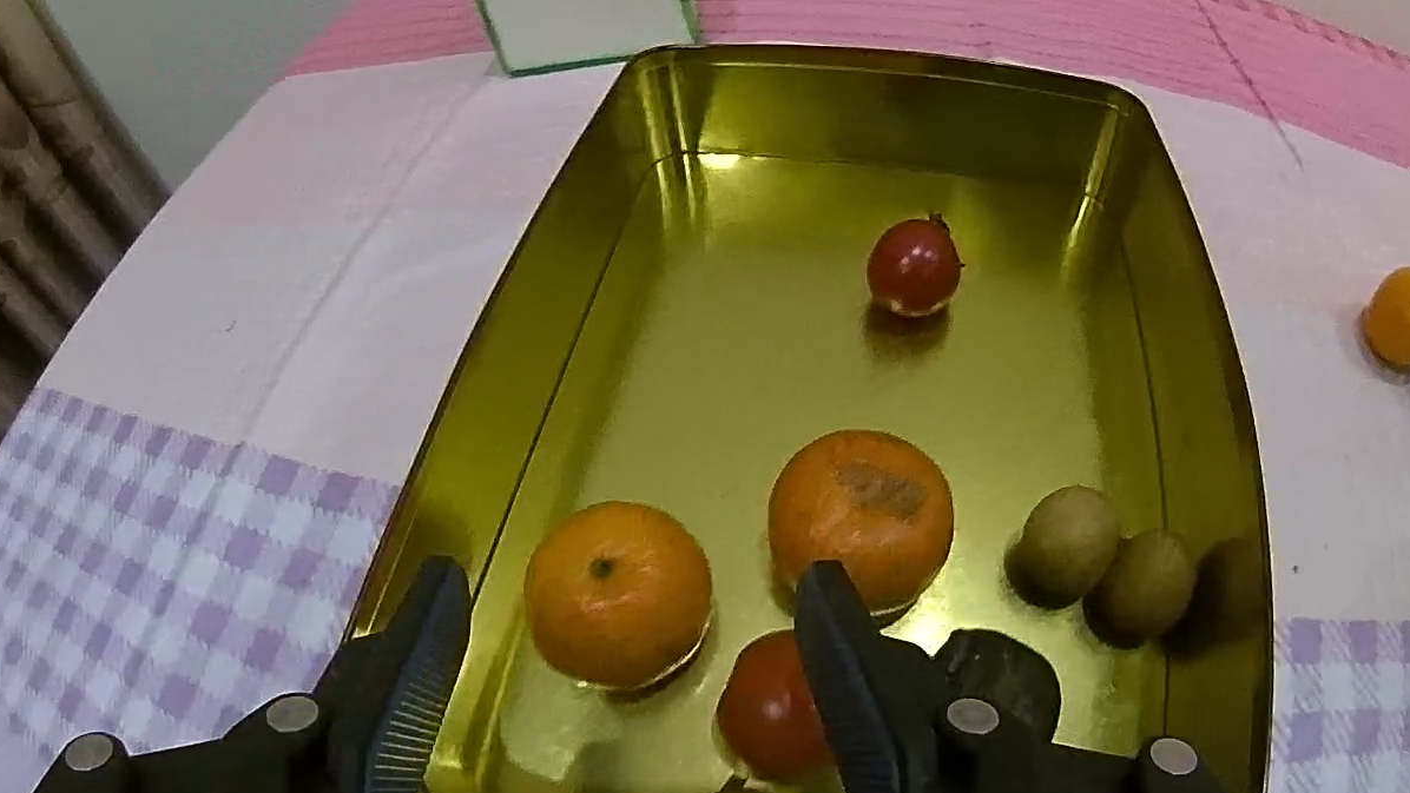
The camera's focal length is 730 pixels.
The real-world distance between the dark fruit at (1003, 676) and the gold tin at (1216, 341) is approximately 9.4cm.
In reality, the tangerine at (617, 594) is 4.0cm wide.
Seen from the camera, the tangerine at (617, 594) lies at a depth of 14.1cm.
